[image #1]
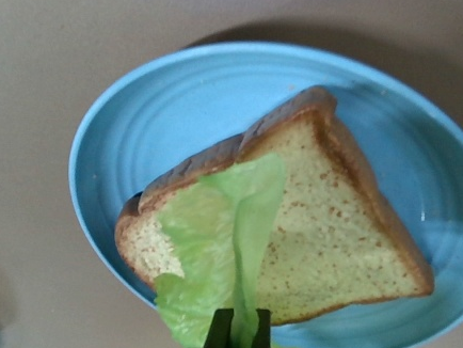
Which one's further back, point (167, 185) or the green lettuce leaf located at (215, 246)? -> point (167, 185)
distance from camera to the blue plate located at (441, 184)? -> 16.4 cm
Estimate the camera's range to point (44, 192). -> 25.7 cm
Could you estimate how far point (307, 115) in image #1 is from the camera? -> 15.0 cm
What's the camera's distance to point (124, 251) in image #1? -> 22.1 cm
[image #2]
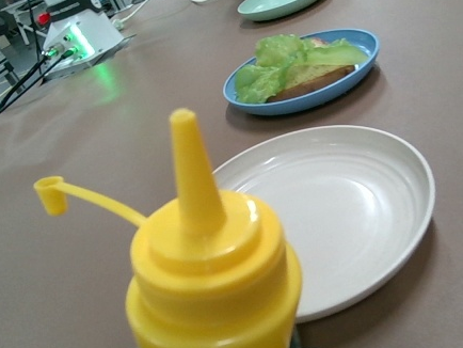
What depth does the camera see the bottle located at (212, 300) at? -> 8.6 cm
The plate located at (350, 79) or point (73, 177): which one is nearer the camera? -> the plate located at (350, 79)
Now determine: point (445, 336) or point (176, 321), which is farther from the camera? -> point (445, 336)
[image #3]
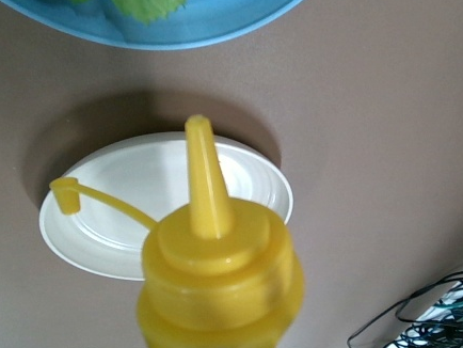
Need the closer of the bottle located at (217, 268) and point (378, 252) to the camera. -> the bottle located at (217, 268)
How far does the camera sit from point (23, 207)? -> 34.0 cm
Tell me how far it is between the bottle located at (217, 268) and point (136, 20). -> 16.5 cm
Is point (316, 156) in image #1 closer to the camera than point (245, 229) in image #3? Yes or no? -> no
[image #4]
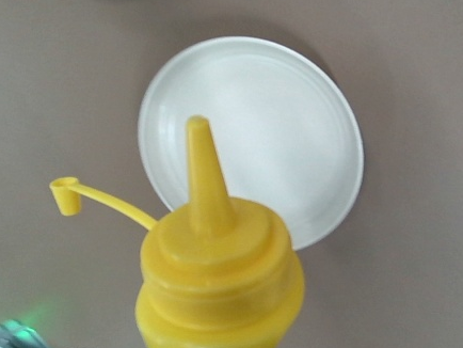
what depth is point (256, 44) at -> 31.2 cm
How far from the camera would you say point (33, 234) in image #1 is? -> 28.9 cm
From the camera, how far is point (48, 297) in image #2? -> 36.7 cm
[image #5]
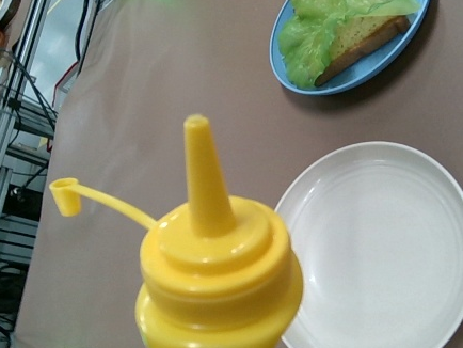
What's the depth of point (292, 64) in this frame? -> 47.0 cm
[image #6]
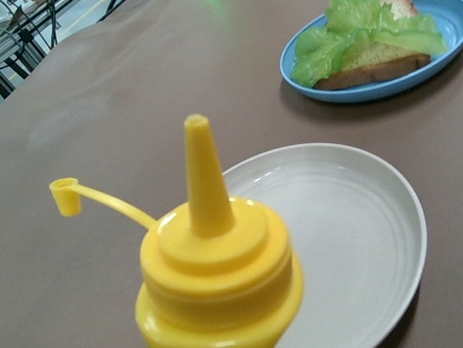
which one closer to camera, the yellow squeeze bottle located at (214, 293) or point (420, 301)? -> the yellow squeeze bottle located at (214, 293)
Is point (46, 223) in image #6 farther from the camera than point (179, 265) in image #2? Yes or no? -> yes
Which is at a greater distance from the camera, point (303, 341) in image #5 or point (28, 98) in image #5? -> point (28, 98) in image #5
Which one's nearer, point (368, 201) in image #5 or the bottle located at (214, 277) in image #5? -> the bottle located at (214, 277) in image #5
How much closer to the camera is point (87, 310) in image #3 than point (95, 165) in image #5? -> 29.2 cm
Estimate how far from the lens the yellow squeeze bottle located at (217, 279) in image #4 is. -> 9.0 cm
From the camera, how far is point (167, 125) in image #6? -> 52.2 cm
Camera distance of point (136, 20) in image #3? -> 21.6 cm
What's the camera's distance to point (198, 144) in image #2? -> 8.8 cm
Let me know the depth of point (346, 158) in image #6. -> 31.8 cm
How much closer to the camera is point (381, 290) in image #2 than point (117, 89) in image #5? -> 61.0 cm
